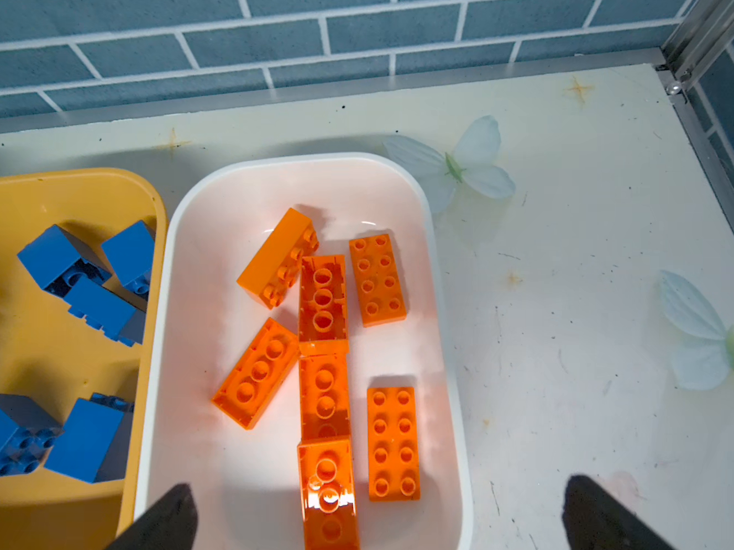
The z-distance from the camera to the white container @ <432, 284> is 0.221 m.
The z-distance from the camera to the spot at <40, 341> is 0.283 m.
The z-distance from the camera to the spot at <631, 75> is 0.356 m.
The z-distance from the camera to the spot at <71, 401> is 0.266 m.
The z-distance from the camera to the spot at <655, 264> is 0.289 m.
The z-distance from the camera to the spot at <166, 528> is 0.080 m.
